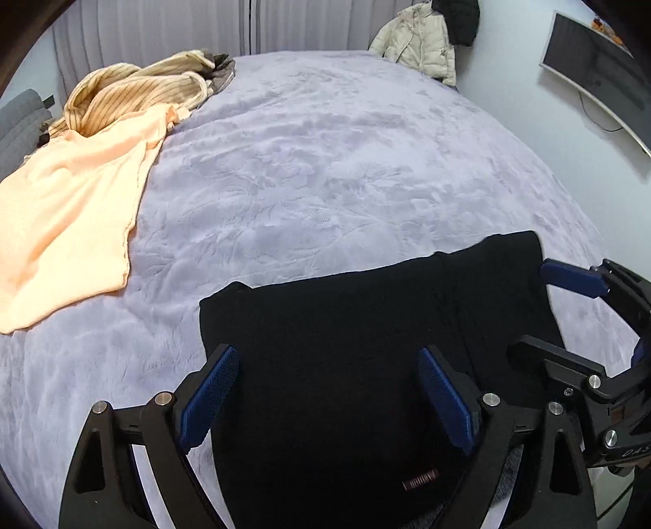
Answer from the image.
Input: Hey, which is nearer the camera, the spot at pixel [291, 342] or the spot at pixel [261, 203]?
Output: Looking at the spot at pixel [291, 342] and the spot at pixel [261, 203], what sits nearer the lens is the spot at pixel [291, 342].
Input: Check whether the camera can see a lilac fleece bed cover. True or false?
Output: True.
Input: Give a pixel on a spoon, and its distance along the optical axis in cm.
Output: This image doesn't seem to have a spoon in it.
